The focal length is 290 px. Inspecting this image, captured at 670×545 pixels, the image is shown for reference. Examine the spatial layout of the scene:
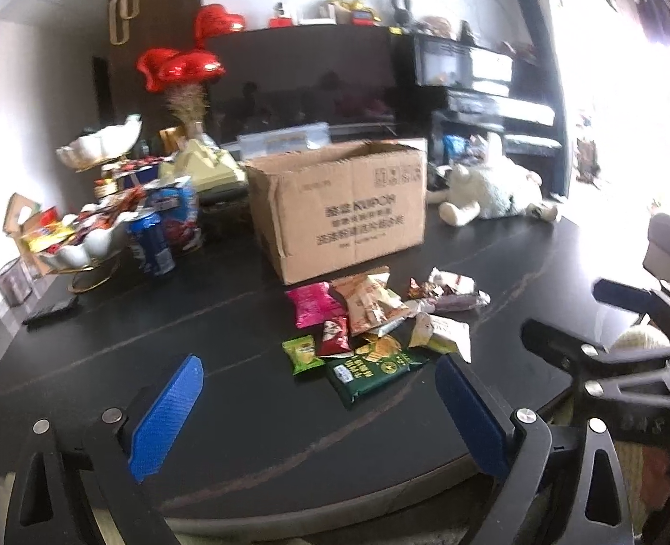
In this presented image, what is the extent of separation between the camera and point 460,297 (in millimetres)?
322

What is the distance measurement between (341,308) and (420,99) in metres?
1.759

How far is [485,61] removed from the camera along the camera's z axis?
4.980 feet

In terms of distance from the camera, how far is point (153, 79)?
1.169m

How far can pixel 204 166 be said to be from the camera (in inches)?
21.41

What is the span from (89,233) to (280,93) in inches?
60.73

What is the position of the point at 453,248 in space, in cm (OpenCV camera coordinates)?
(19.2, -3.8, 44.8)

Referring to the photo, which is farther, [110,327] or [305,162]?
[305,162]

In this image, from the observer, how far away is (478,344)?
0.926 feet

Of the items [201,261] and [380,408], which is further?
[201,261]

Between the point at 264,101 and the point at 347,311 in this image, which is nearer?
the point at 347,311

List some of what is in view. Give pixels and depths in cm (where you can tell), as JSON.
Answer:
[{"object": "tiered white snack stand", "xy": [89, 230]}, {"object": "dark green bag", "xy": [372, 370], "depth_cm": 25.6}, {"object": "black table", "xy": [179, 330], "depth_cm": 32.3}, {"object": "pink bag", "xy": [314, 302], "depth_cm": 31.9}, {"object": "open cardboard box", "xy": [341, 206], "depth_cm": 36.0}, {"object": "remote", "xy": [53, 308]}]

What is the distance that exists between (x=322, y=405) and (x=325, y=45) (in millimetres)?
1877

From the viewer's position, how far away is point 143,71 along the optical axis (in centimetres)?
112.7

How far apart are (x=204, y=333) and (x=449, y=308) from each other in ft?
0.951

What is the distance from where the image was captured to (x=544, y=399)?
21.0 centimetres

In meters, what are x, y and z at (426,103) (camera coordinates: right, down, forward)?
(0.575, -1.035, 1.522)

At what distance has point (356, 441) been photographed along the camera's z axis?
0.683ft
